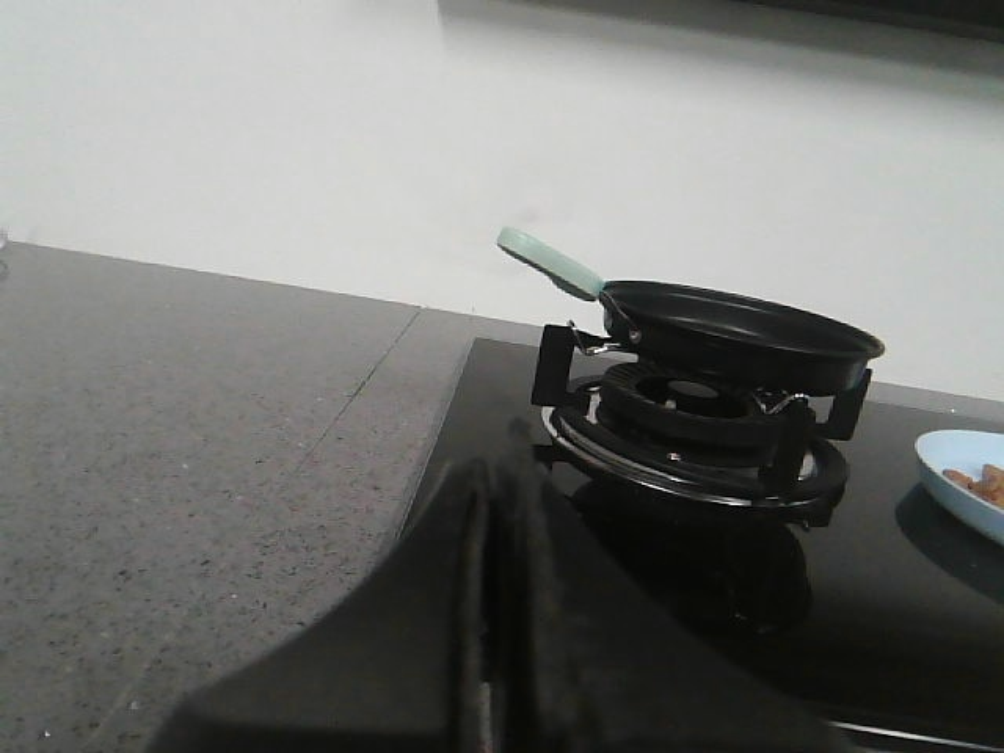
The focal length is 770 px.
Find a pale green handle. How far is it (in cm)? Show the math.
Pixel: (567, 273)
Edges: (499, 233), (598, 293)
Apparent size = sqrt((598 - 499)**2 + (293 - 233)**2) = 116 px
Actual size ~ 6.3 cm
Distance from the camera = focal length * actual size / apparent size = 770 * 6.3 / 116 = 41.8 cm
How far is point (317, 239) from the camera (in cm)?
73.7
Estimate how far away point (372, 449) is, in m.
0.414
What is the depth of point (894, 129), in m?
0.680
